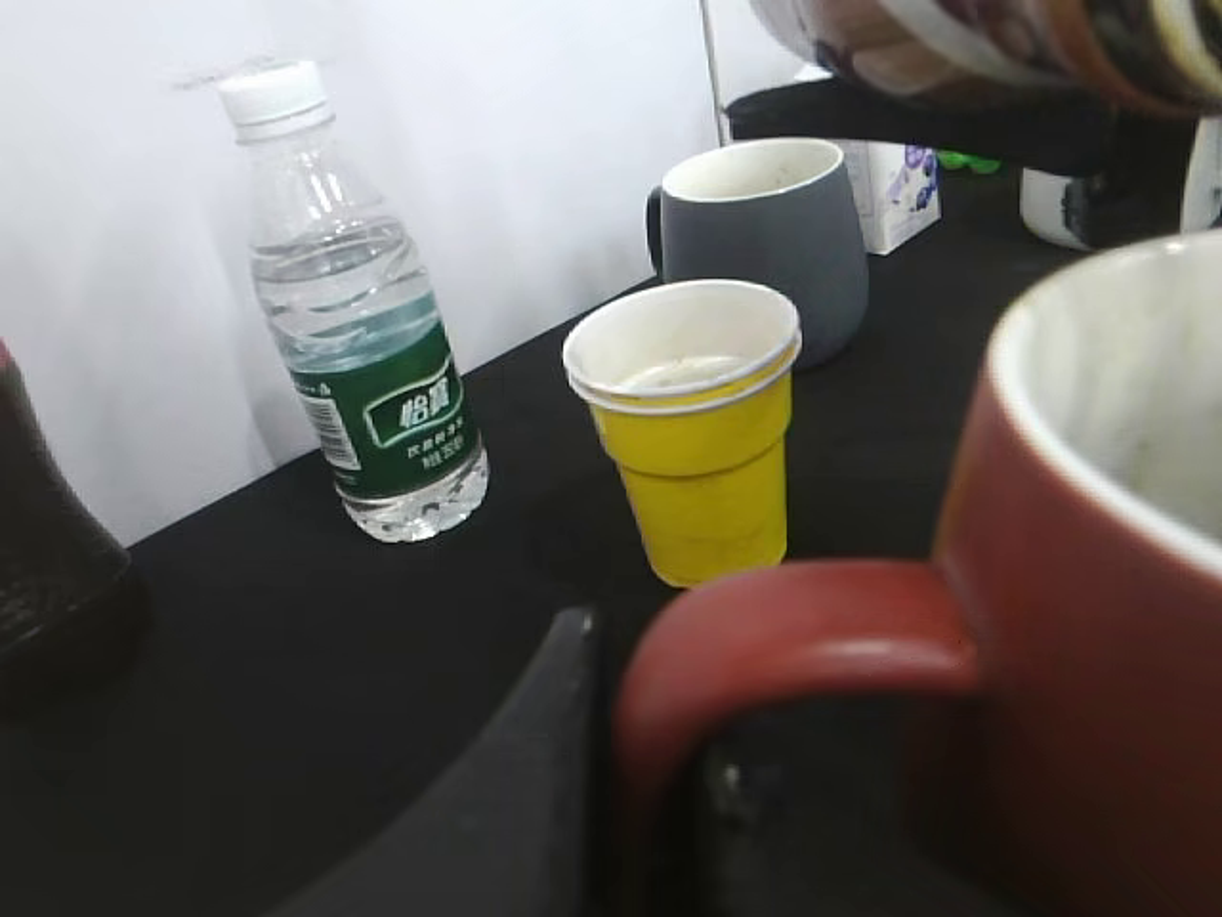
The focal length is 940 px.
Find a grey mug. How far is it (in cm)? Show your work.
Position in the image: (762, 239)
Opposite edges: (664, 262), (864, 248)
Size in the image = √((864 - 664)² + (262 - 248)²) = 200 px
Real size ≈ 8.9 cm
Distance = focal length · real size / size in the image = 940 · 8.9 / 200 = 41.8 cm
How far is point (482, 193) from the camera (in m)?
0.475
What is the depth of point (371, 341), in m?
0.329
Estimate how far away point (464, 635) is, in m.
0.315
